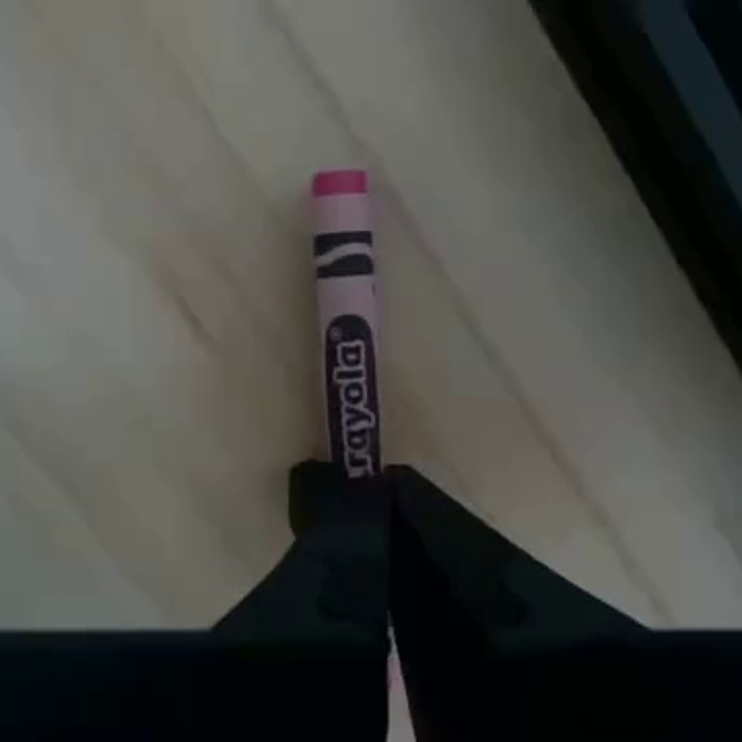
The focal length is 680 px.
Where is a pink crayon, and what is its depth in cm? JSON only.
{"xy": [349, 310], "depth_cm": 9.3}
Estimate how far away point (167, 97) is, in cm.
9.5
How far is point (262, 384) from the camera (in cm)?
10.2
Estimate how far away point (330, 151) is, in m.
0.097
